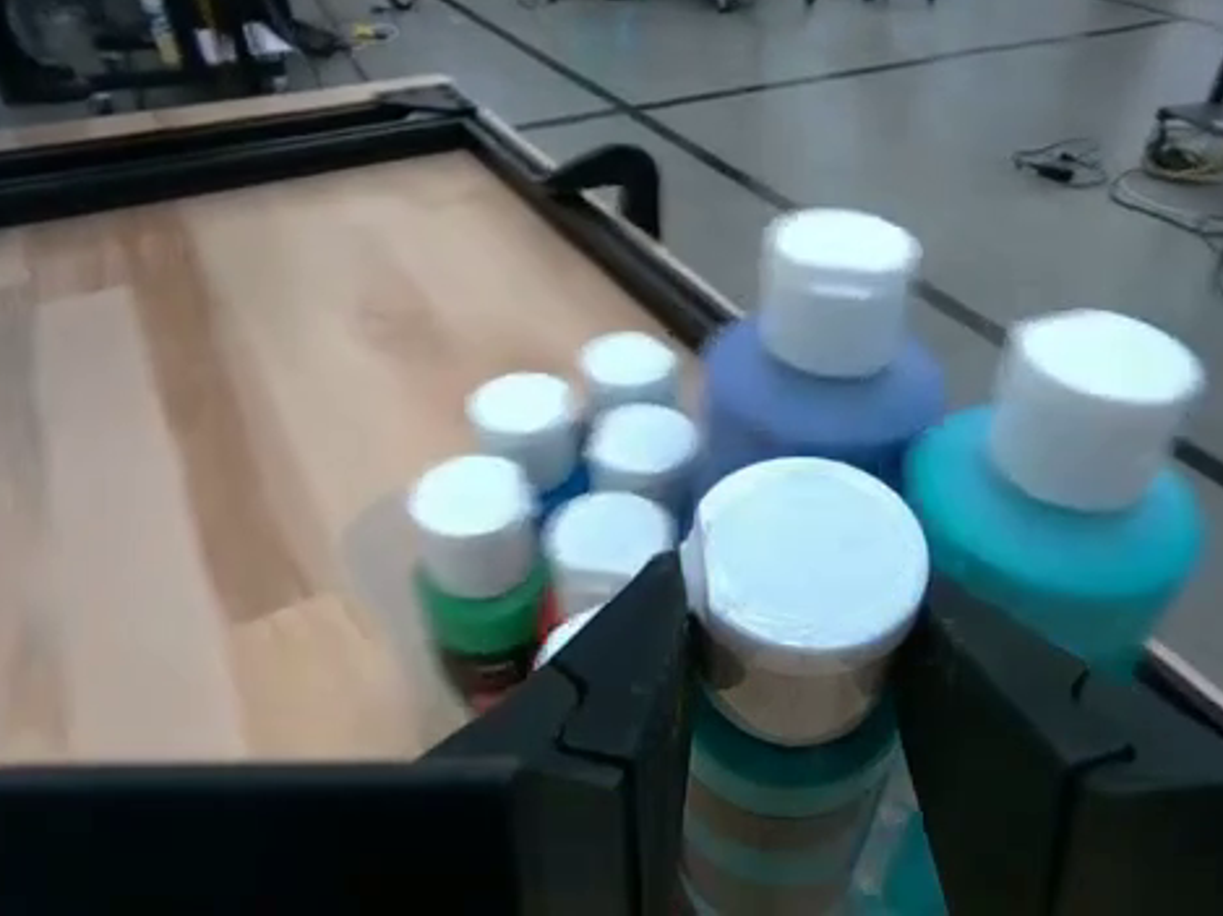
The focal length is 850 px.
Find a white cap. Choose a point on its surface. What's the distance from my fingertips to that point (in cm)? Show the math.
Where the fingertips would meet: at (798, 597), depth ≈ 10.9 cm
White cap: at (1099, 384), depth ≈ 12.2 cm
Forward = object depth - fingertip depth = 12.2 - 10.9 = 1.3 cm
Right of the fingertips ≈ 4.5 cm
Down from the fingertips ≈ -2.8 cm
Straight-line distance = √(forward² + right² + down²) = √(1.3² + 4.5² + (-2.8)²) = 5.5 cm
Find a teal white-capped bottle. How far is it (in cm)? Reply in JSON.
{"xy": [1046, 494], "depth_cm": 13.3}
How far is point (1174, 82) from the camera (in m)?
3.930
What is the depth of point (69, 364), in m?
0.393
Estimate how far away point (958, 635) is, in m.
0.081
